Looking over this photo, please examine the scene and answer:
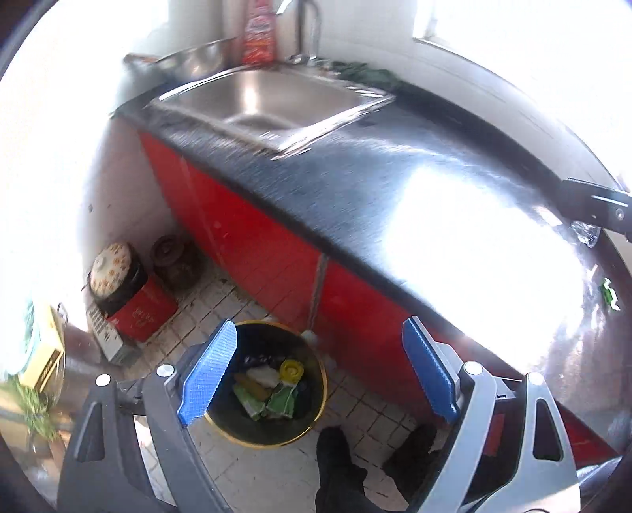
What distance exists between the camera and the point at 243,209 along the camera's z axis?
1.282 ft

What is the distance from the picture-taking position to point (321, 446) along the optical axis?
63.3 centimetres

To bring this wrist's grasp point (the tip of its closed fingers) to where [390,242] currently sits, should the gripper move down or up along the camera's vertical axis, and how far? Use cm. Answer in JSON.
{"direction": "up", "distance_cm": 4.7}

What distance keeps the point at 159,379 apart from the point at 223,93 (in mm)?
753

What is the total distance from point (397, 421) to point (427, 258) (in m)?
0.841

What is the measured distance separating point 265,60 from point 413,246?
748mm

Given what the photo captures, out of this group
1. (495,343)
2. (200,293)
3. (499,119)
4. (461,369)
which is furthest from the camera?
(200,293)

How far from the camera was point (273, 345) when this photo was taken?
1.724 ft

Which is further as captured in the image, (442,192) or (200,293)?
(200,293)

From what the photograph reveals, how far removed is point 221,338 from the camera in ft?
0.296

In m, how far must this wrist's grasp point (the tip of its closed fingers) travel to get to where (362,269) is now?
0.100

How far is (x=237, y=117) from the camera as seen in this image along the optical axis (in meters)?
0.642

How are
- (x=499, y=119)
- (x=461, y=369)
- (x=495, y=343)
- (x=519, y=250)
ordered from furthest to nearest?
1. (x=499, y=119)
2. (x=519, y=250)
3. (x=495, y=343)
4. (x=461, y=369)

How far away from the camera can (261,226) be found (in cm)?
39.1

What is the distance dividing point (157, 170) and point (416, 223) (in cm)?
81.0

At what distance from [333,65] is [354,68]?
0.060 meters

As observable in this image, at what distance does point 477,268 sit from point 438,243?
2.13 inches

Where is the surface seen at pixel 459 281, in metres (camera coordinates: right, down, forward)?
(0.141, 0.026, 0.210)

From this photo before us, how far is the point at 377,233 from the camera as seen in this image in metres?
0.233

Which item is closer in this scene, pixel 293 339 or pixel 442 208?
pixel 442 208

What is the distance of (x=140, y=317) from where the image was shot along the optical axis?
2.386ft

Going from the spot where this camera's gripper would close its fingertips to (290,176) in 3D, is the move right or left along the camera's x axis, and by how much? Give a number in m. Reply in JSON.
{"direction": "left", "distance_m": 0.031}

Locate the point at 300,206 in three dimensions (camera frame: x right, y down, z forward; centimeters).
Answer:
(-1.7, -5.1, 24.4)

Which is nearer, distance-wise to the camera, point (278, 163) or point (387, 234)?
point (387, 234)

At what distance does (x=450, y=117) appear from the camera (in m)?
0.460

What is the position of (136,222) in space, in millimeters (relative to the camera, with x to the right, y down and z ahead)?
(-735, -135, 782)

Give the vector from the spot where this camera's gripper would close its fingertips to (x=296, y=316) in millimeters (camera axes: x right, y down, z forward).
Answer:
(-58, 130, 514)
